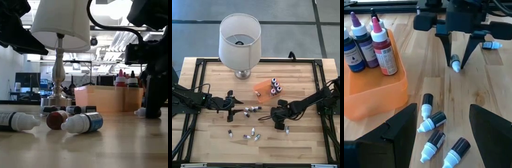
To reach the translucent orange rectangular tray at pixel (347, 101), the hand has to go left.
